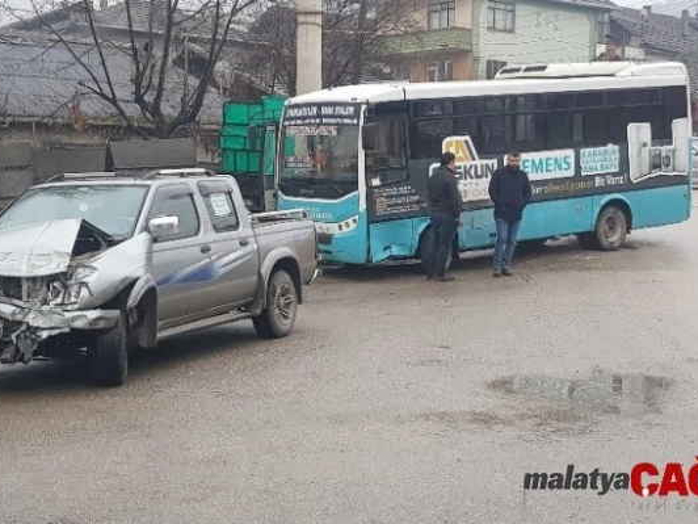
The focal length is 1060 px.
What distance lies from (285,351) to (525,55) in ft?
154

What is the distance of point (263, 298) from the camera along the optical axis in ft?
36.7

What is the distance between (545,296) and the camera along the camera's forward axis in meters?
14.6

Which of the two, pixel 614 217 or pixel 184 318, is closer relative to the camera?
pixel 184 318

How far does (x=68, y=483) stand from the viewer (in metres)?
6.32

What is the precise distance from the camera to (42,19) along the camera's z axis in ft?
66.9

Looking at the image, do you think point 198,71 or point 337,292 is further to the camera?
point 198,71

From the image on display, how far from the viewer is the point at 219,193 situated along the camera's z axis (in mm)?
10887

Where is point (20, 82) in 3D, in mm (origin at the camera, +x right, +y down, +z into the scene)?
(-7972, -4360, 25682)

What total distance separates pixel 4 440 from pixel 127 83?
2155 centimetres

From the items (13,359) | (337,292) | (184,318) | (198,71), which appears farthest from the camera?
(198,71)

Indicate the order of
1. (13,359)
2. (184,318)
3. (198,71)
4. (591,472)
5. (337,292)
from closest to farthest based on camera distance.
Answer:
(591,472) < (13,359) < (184,318) < (337,292) < (198,71)

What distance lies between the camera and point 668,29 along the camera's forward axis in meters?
70.0

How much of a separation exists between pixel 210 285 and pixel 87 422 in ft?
8.70

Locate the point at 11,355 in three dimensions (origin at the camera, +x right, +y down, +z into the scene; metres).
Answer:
(-2.67, 0.74, 8.36)

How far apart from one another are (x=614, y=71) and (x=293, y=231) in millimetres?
10030

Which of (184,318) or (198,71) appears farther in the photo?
(198,71)

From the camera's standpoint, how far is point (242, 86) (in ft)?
91.7

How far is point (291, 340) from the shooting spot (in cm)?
1153

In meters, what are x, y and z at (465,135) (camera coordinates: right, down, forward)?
(1.90, -2.06, 17.35)

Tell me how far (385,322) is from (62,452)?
6.07m

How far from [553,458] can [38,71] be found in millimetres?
22833

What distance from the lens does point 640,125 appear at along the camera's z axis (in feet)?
64.3
